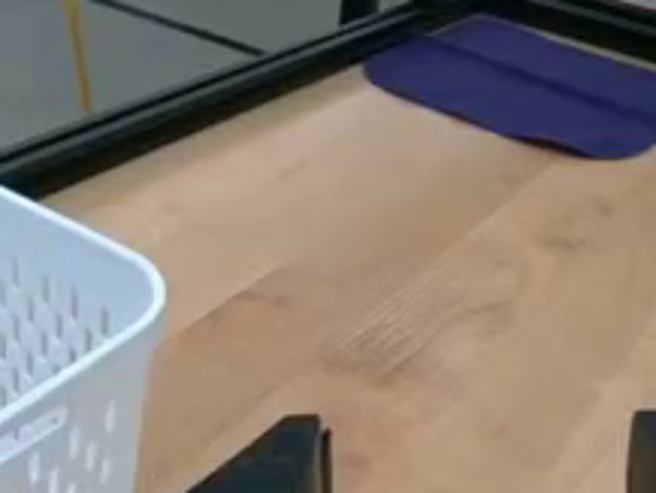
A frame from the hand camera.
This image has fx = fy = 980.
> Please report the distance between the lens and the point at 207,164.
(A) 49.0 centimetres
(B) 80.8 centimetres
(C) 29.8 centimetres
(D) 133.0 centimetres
(A)
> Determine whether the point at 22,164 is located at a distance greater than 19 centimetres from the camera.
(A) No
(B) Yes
(B)
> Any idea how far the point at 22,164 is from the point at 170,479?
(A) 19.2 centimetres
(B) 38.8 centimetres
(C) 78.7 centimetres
(A)
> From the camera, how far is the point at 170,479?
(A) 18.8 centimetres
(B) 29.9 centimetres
(B)
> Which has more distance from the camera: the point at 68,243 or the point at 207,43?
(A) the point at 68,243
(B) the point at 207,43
(B)
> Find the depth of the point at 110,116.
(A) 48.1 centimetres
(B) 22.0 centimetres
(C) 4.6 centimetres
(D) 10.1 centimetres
(A)
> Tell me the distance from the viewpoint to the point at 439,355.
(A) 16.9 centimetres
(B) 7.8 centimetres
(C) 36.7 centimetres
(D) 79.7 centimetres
(C)
